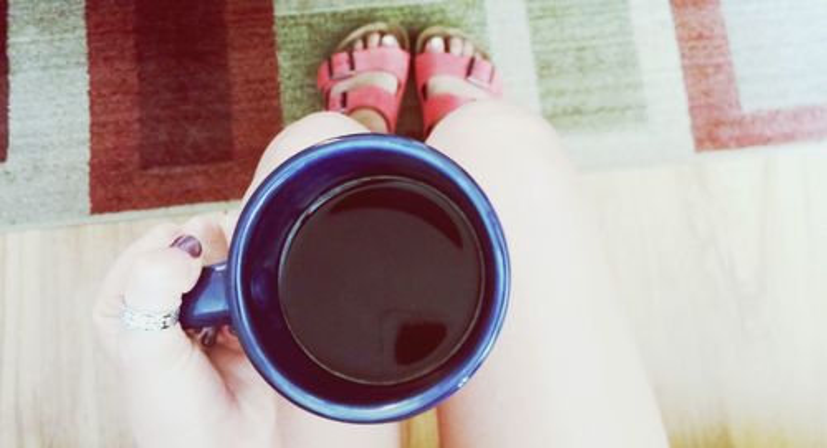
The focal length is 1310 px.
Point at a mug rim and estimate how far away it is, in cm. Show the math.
Location: (455, 372)
Edge pixels: (359, 422), (376, 134)
Span in pixels = sqrt((376 - 359)^2 + (422 - 134)^2) = 289 px
Actual span ≈ 9.4 cm
Distance = focal length * actual span / span in pixels = 1310 * 9.4 / 289 = 42.6 cm
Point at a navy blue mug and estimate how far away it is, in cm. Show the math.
Location: (263, 260)
Edge pixels: (184, 326), (495, 214)
Span in pixels = sqrt((495 - 184)^2 + (326 - 214)^2) = 331 px
Actual span ≈ 11.0 cm
Distance = focal length * actual span / span in pixels = 1310 * 11.0 / 331 = 43.5 cm
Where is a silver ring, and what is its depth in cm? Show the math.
Location: (149, 318)
Edge pixels: (121, 318), (177, 319)
Span in pixels = sqrt((177 - 121)^2 + (319 - 318)^2) = 56 px
Actual span ≈ 1.9 cm
Distance = focal length * actual span / span in pixels = 1310 * 1.9 / 56 = 44.4 cm
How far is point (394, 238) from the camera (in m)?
0.458
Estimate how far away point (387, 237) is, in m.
0.459
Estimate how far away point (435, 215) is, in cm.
45.8
